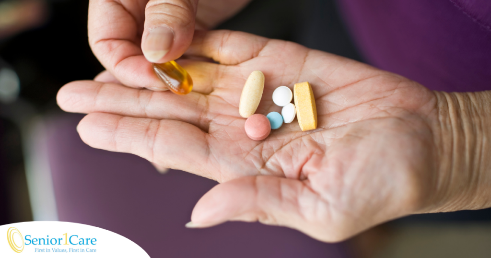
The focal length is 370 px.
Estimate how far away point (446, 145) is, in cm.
13.1
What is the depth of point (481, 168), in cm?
13.4
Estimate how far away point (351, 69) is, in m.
0.16
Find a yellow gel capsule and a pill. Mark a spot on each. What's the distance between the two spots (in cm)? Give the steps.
Yellow gel capsule: pixel (174, 77), depth: about 15.1 cm
Pill: pixel (305, 106), depth: about 14.7 cm
Gap in the image plane: about 5.5 cm
Depth gap = 15.1 - 14.7 = 0.4 cm
Total distance = sqrt(gap in the image plane^2 + depth gap^2) = sqrt(5.5^2 + 0.4^2) = 5.5 cm
